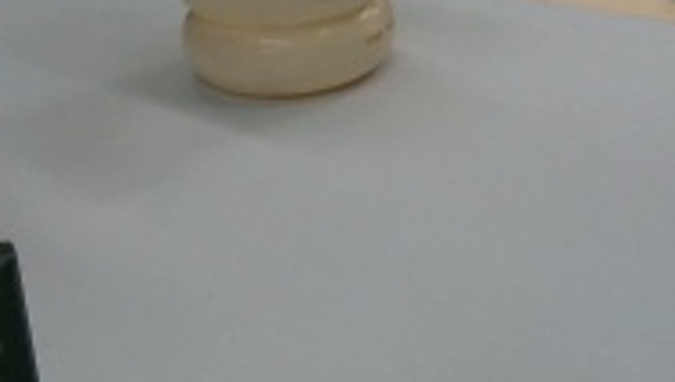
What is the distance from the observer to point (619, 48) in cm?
39.5

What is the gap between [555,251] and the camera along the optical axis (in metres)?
0.24

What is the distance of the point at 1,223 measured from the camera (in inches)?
11.28

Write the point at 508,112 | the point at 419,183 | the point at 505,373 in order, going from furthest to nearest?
the point at 508,112 > the point at 419,183 > the point at 505,373

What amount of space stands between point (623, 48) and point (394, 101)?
127mm

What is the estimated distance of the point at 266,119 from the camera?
349mm

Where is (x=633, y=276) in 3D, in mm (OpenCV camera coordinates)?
(90, 26, 231)

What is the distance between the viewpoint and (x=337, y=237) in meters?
0.26

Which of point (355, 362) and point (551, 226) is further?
point (551, 226)

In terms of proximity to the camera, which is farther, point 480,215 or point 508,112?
point 508,112

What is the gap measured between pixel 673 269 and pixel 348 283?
0.10m

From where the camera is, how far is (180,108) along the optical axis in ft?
1.20

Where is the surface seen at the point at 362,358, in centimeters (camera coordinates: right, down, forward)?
(0.7, 4.6, 20.9)

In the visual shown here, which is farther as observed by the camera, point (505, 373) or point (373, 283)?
point (373, 283)

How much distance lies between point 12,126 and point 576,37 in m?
0.28

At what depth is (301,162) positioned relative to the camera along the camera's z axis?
31.1 centimetres

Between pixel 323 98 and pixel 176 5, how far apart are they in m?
0.18

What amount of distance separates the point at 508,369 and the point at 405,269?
54 millimetres

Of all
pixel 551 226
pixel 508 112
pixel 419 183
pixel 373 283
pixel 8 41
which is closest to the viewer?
pixel 373 283

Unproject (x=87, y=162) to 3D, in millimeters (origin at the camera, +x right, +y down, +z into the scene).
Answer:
(-102, -11, 324)

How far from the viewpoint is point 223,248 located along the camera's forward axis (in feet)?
0.86

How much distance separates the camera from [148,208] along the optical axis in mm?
288

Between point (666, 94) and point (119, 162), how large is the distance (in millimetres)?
235
